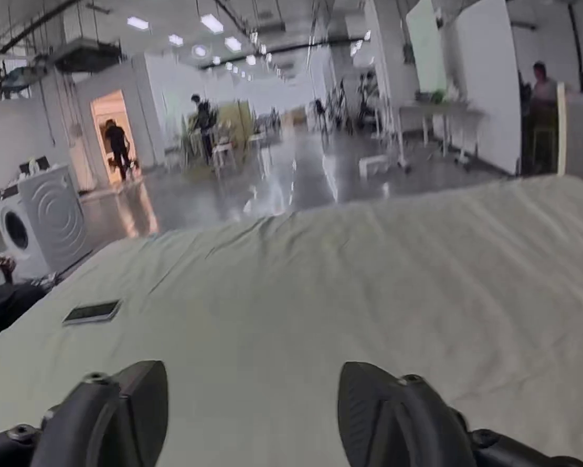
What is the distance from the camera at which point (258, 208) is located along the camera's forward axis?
2.88 meters

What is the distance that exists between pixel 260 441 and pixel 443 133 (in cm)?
475.4

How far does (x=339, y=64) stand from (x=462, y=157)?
4.48 meters

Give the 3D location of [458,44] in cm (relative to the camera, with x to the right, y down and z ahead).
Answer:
(215.3, -230.5, 290.5)

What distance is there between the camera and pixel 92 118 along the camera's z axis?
5.98 meters

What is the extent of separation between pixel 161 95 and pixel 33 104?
3.36 meters

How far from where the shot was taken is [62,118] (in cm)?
537.4

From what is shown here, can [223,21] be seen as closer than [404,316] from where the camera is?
No

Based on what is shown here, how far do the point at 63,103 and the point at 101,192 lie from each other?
2605 millimetres

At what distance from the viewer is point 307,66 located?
6.47 metres

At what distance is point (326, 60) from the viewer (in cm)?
639.1

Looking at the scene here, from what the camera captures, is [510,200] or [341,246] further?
[510,200]

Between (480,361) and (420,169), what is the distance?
128.53 inches

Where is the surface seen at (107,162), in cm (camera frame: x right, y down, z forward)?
(-450.0, -177.9, 629.7)

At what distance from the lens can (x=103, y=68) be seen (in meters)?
5.59

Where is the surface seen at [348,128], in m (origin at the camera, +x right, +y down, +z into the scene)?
(1.397, -2.463, 6.787)

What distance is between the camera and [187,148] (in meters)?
6.15

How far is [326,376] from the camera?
0.38 metres

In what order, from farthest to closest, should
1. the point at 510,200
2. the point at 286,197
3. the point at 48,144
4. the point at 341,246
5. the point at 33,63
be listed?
the point at 48,144 > the point at 33,63 > the point at 286,197 > the point at 510,200 > the point at 341,246

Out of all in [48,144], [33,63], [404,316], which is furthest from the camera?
[48,144]

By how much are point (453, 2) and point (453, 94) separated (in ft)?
10.54

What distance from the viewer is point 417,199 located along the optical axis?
3.167ft

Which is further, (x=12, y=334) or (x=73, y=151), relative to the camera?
(x=73, y=151)
